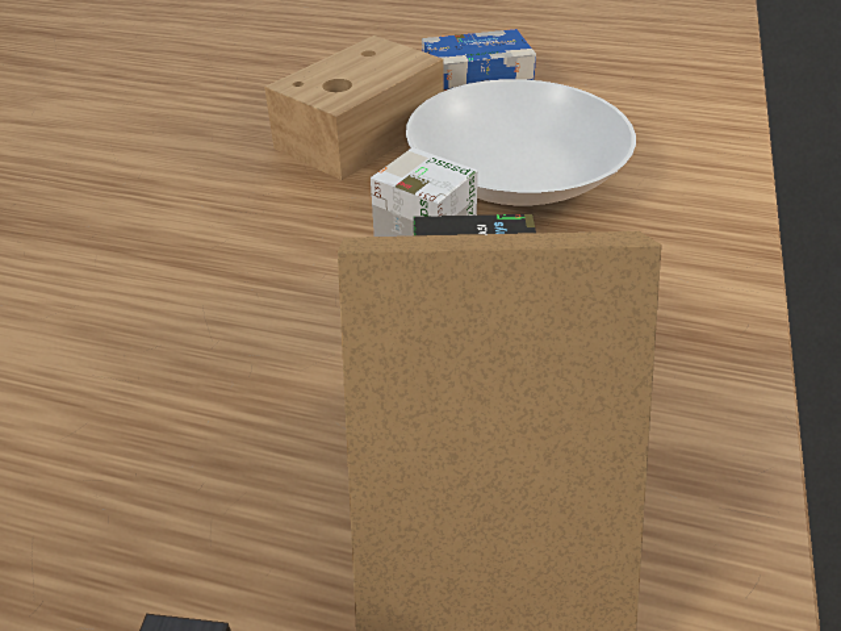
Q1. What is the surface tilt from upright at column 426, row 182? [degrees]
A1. 90°

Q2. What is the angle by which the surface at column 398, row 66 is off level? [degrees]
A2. 0°

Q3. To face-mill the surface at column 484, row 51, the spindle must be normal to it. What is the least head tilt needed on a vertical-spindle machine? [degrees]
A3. 1°

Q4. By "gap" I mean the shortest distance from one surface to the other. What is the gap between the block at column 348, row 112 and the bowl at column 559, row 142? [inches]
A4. 0.5 inches

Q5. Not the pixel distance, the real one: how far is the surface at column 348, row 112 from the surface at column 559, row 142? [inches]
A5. 6.6 inches

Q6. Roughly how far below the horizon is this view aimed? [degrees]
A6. 42°

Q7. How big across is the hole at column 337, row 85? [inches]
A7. 0.9 inches

